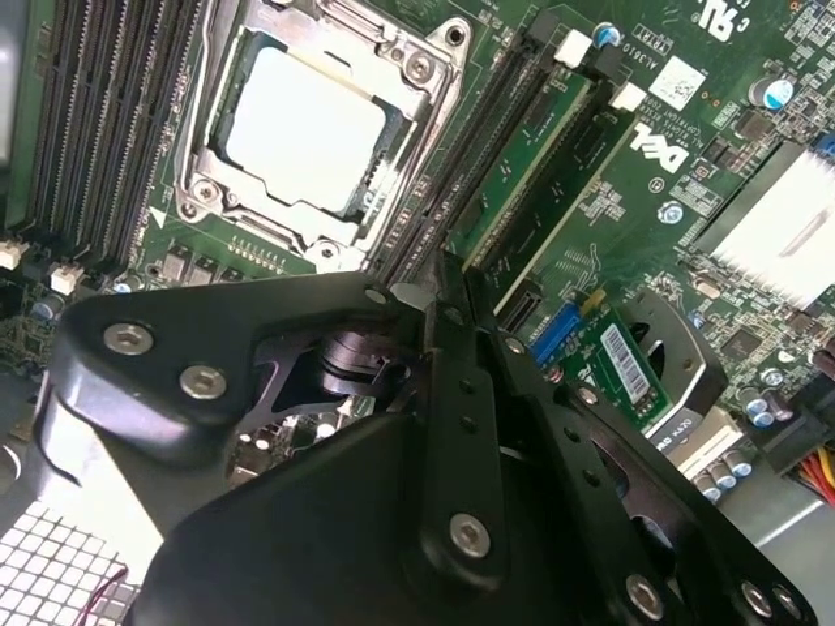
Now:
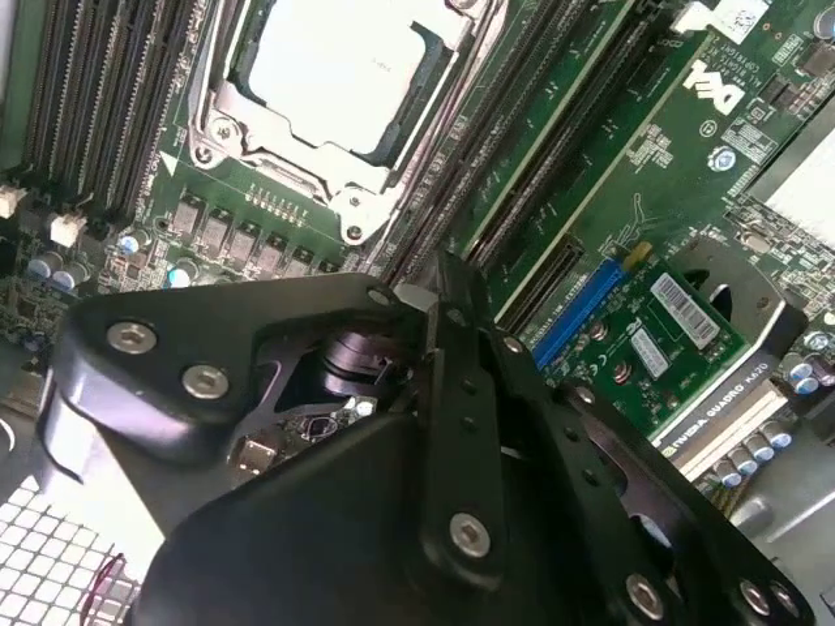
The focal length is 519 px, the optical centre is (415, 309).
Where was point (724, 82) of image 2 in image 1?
[669, 144]
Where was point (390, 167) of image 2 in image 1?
[359, 222]
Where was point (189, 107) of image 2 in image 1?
[175, 169]
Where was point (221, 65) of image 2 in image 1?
[201, 134]
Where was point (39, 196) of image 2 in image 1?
[40, 250]
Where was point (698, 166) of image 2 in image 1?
[649, 219]
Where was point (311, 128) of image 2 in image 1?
[284, 187]
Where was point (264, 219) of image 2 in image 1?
[246, 267]
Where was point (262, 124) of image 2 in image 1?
[240, 185]
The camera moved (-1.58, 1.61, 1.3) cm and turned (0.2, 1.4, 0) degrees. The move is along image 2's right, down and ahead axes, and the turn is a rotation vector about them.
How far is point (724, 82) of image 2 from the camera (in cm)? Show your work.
In image 1: (669, 144)
Lens distortion: small
With the camera's turn undone = (669, 144) rotated by (-0.2, -1.4, 0) degrees = (653, 148)
Parallax in x = 653 − 724 = -71 px
Pixels from centre = 653 − 415 = 238 px
Depth = (focal length × move right − pixels from centre × move ahead) ÷ parallax = (519 × (-1.58) − 238 × 1.3) ÷ (-71) = (-820.02 − 309.4) ÷ (-71) = -1129.42 ÷ (-71) = 15.9 cm
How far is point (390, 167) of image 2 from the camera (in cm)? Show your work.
In image 1: (359, 222)
Lens distortion: small
With the camera's turn undone = (359, 222) rotated by (-0.2, -1.4, 0) degrees = (346, 224)
Parallax in y = 224 − 167 = 57 px
Pixels from centre = 224 − 309 = -85 px
Depth = (focal length × move down − pixels from centre × move ahead) ÷ parallax = (519 × 1.61 − (-85) × 1.3) ÷ 57 = (835.59 − (-110.5)) ÷ 57 = 946.09 ÷ 57 = 16.6 cm
